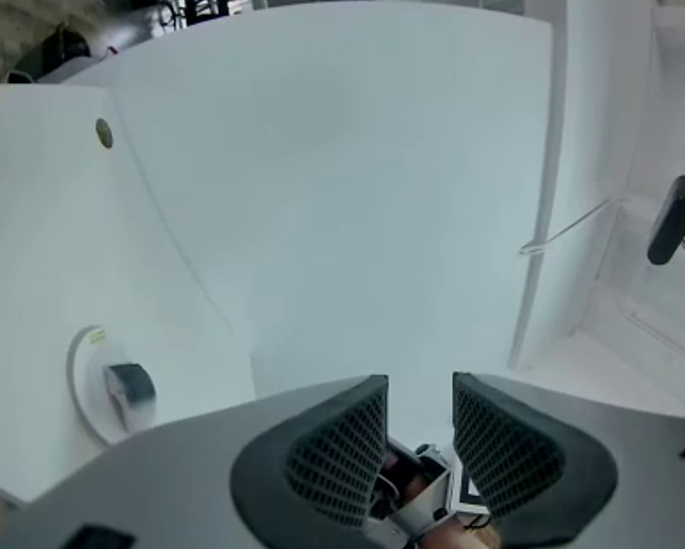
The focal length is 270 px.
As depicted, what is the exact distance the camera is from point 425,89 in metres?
0.634

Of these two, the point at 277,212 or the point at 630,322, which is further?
the point at 630,322

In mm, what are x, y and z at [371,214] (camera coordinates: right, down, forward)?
(85, -183, 802)

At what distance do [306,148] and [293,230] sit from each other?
0.733ft

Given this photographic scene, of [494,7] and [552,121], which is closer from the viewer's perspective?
[552,121]

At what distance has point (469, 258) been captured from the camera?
40.86 inches

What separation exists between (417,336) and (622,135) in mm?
1765

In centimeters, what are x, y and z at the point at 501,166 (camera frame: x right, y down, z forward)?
(59.5, -41.8, 84.4)

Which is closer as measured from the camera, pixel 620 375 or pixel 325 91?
pixel 325 91

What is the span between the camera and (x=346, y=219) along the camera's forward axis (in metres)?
0.789

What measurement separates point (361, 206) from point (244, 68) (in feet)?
1.550

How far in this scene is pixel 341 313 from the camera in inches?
38.02

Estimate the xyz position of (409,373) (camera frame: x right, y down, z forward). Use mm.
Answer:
(318, 516, 1317)

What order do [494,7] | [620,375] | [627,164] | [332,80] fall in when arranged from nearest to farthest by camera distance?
[332,80] → [627,164] → [494,7] → [620,375]

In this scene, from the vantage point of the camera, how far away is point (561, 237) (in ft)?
3.713

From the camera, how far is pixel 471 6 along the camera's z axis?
4.969 ft

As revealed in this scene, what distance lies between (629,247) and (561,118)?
1489mm

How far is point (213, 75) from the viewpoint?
0.509 m

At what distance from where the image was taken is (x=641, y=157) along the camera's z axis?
3.211 feet

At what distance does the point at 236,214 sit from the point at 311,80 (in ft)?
1.239

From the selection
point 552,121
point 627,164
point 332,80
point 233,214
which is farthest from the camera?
point 627,164

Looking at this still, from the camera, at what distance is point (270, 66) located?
529 mm

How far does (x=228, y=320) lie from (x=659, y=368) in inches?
122.37
